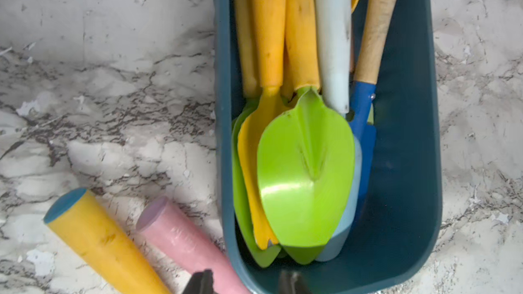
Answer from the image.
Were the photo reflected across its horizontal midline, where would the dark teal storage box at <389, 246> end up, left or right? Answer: right
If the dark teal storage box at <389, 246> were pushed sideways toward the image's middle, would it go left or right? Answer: left
